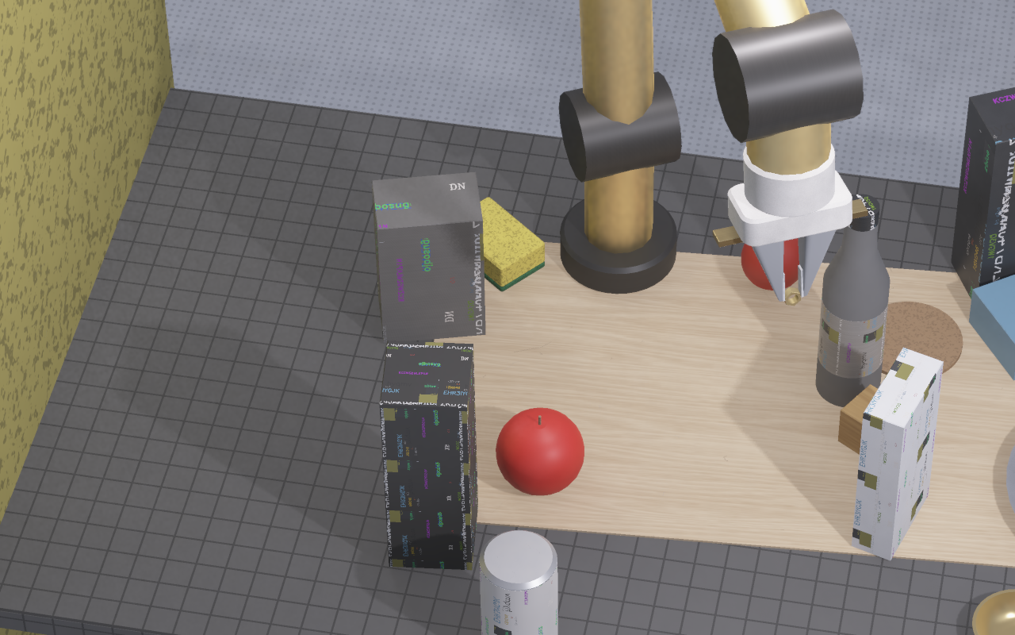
Going straight from point (x=341, y=426) to the sponge at (x=508, y=247) covers 0.25 meters.
The depth of the sponge at (x=508, y=247) is 3.34 meters.
From where the picture was taken, point (x=810, y=136) is about 2.69 meters away.
From the viewpoint of this photo, the box at (x=896, y=453) is 3.01 meters away.
In camera coordinates, the bottle at (x=853, y=312) has a depth of 3.15 meters.
